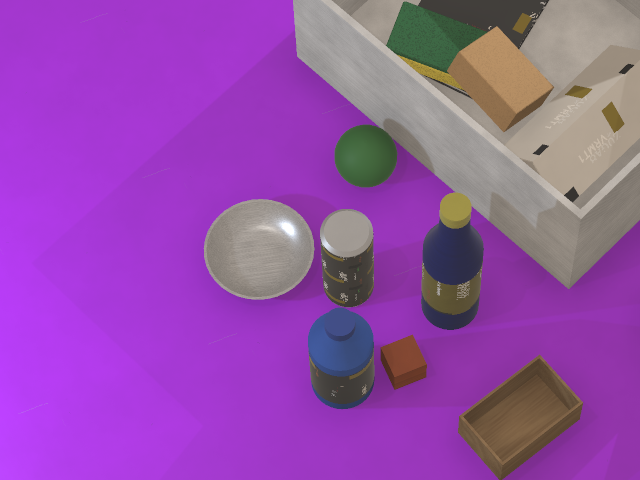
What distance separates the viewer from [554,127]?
237.9 centimetres

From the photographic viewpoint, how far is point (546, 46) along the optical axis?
251.2 cm

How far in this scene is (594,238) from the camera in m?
2.331

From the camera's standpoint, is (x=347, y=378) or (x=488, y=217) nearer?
(x=347, y=378)

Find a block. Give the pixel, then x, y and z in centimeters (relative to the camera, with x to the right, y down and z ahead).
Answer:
(403, 362), at (8.4, 12.4, 232.6)

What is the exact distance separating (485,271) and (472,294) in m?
0.095

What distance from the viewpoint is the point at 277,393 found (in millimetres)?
2353

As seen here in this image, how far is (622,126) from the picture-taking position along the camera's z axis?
2399 mm

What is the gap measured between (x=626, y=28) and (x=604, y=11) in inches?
1.25

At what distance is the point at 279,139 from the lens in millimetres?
2477

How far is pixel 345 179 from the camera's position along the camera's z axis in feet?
7.951

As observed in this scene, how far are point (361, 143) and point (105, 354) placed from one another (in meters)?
0.344

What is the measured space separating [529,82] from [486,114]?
8.0 centimetres

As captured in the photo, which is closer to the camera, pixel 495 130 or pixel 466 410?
pixel 466 410

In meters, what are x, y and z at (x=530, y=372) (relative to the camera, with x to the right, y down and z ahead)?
(0.213, 0.134, 2.330)

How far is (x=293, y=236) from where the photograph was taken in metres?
2.418

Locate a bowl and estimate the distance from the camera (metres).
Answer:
(259, 249), 2.418 metres

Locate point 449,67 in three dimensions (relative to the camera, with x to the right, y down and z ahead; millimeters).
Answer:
(137, -183, 2435)
